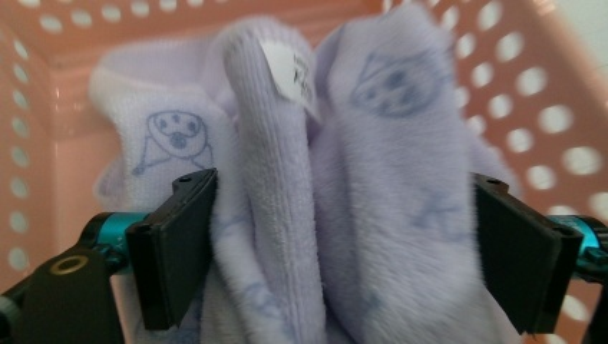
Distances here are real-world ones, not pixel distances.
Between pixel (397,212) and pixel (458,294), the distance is 2 cm.
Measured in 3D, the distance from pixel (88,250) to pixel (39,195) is 12 cm.
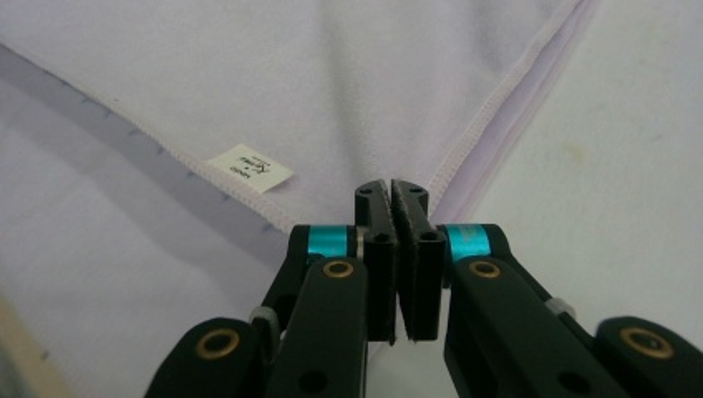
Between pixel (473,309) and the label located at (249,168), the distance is 13 cm.
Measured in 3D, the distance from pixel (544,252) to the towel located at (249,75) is 18 cm.
